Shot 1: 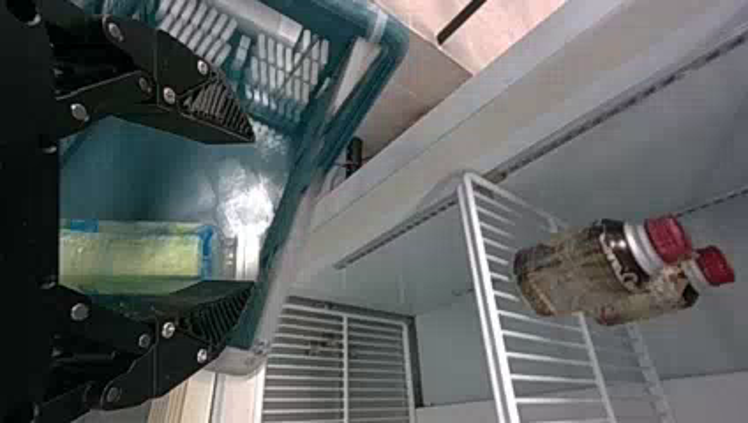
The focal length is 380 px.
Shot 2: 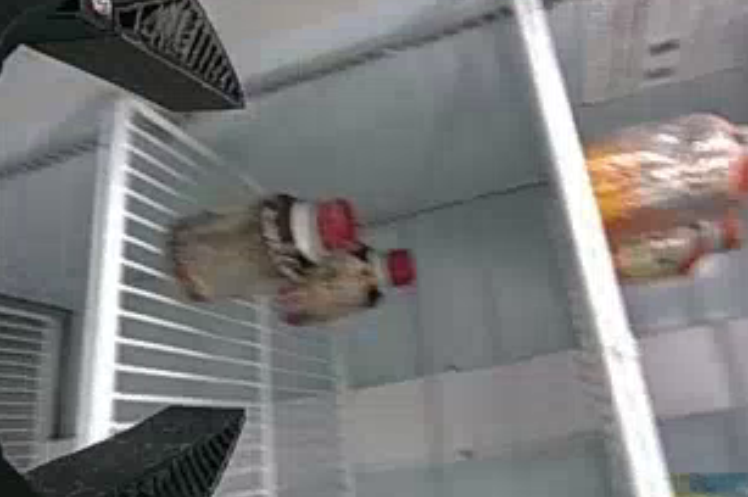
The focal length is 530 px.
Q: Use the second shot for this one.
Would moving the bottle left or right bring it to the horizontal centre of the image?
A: Right
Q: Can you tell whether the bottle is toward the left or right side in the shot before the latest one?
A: Right
